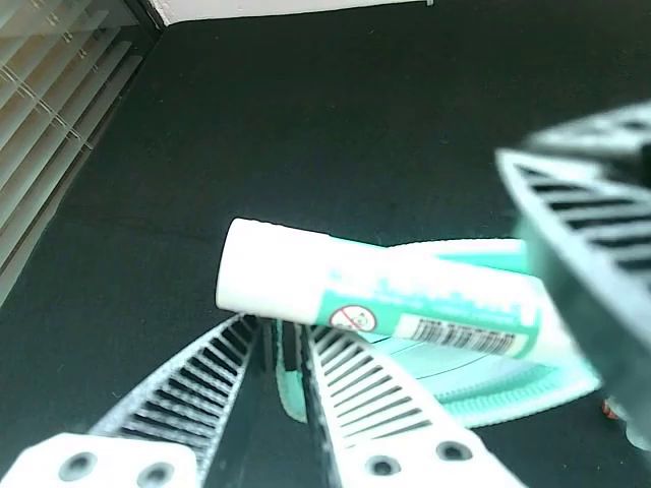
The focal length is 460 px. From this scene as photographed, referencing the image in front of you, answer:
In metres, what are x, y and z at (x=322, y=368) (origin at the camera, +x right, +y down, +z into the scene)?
(0.002, 0.028, 0.100)

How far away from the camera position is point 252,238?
4.23 inches

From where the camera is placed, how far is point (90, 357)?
0.387m

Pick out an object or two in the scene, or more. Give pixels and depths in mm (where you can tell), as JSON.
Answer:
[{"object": "black barcode", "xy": [463, 333], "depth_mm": 110}, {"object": "small red crossed-circle sign", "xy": [350, 319], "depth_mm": 107}, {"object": "pouch", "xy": [488, 381]}, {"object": "glue stick", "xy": [377, 296], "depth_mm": 106}]

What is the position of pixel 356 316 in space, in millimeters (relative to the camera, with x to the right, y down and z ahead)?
(10, 18, 107)

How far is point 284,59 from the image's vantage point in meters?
0.493

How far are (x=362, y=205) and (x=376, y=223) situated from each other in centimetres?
2.1

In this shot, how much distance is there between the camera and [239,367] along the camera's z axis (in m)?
0.106

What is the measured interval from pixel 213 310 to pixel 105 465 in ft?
1.013

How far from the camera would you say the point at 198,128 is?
0.479 metres

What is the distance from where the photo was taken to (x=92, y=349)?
0.390 m

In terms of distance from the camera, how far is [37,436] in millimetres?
369

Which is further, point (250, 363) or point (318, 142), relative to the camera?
point (318, 142)

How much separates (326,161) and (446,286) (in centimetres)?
32.3

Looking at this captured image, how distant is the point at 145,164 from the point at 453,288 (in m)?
0.426

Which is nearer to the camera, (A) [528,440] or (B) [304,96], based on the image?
(A) [528,440]

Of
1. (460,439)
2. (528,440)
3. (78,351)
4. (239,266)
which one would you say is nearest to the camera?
(460,439)

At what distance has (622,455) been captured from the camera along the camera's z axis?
0.247 metres
